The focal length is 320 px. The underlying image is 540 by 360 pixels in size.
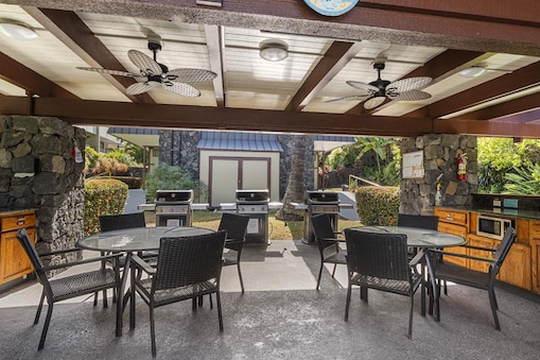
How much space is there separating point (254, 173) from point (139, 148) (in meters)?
7.19

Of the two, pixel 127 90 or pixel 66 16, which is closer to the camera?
pixel 66 16

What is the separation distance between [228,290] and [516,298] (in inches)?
126

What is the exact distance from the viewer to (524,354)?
2.28m

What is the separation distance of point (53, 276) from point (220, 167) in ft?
24.8

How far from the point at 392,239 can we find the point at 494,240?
220cm

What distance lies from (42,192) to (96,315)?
2123 mm

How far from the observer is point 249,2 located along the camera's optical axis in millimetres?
1550

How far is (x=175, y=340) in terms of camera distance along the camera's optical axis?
2559 millimetres

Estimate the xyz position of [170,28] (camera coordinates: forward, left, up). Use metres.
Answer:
(2.70, 0.84, 1.28)

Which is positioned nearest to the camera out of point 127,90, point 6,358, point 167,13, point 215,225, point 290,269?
point 167,13

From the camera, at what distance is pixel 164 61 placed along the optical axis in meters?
3.50

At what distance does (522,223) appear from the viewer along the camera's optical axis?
3430mm

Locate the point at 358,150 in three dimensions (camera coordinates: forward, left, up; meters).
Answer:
(13.75, -3.89, 1.31)

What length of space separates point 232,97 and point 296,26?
3.13 meters

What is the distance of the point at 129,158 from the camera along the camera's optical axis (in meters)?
14.0

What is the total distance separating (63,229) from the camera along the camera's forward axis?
4581mm

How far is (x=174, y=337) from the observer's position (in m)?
2.61

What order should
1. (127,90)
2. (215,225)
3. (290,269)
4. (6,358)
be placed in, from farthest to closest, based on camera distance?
(215,225), (290,269), (127,90), (6,358)

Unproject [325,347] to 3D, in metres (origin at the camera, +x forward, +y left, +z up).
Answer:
(2.40, -0.42, -1.28)

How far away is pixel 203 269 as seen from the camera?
8.40 feet

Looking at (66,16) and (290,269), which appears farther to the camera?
(290,269)

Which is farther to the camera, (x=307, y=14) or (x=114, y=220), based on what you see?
(x=114, y=220)
